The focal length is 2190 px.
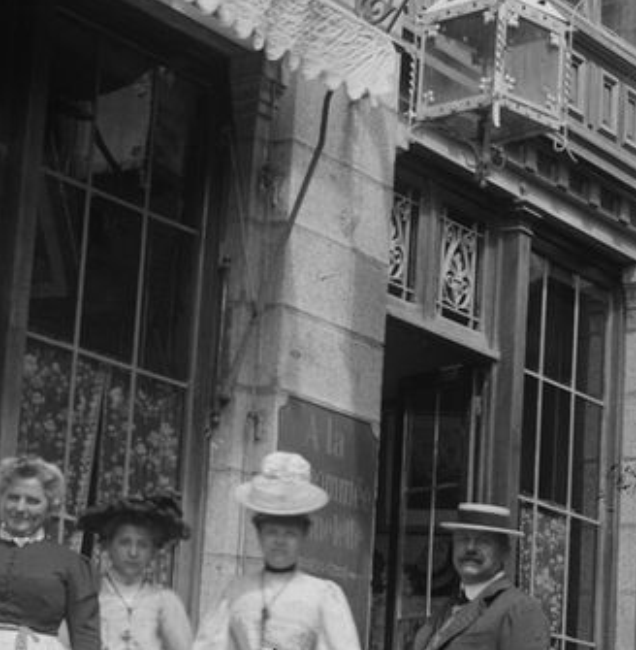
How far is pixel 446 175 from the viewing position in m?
12.1

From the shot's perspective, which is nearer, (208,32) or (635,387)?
(208,32)

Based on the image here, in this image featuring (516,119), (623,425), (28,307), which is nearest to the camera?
(28,307)

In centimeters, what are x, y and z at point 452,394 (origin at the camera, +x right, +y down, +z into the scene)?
(77, 40, 1253)

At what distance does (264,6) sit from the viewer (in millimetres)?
9161

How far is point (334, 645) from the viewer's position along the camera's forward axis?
792 cm

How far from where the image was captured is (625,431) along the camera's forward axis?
44.4 ft

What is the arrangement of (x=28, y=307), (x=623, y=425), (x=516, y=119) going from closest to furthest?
(x=28, y=307)
(x=516, y=119)
(x=623, y=425)

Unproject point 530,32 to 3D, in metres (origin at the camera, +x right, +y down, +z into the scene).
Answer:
(1.11, -1.53, 11.46)

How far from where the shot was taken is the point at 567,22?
37.6 feet

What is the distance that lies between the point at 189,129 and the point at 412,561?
327cm

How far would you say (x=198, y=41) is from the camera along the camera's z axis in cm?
1037

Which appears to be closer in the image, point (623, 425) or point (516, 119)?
point (516, 119)

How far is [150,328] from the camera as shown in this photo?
10.1 metres

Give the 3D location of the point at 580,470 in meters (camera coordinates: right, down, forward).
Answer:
(1.61, 0.89, 13.33)

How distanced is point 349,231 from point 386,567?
253 cm

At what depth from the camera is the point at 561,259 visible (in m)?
13.2

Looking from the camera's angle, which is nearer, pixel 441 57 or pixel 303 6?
pixel 303 6

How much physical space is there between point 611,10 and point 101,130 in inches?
213

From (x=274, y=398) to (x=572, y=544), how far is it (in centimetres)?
361

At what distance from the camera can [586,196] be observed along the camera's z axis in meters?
13.2

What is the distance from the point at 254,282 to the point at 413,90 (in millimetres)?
1915

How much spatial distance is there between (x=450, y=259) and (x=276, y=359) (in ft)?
7.76
